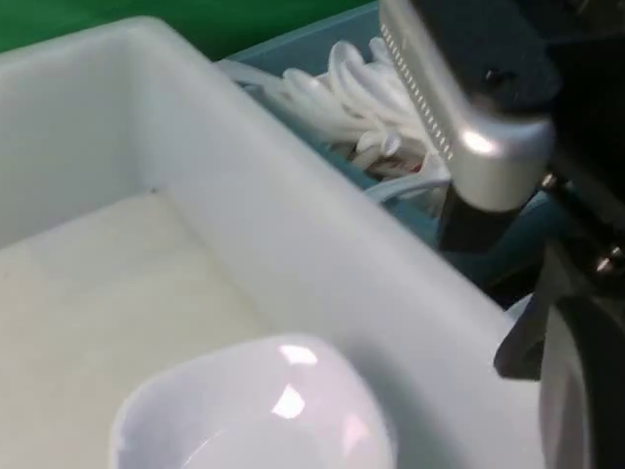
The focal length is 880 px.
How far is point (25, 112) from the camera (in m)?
0.679
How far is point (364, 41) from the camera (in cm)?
82.4
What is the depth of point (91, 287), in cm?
66.4
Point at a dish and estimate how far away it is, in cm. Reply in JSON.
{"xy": [268, 406], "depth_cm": 44.8}
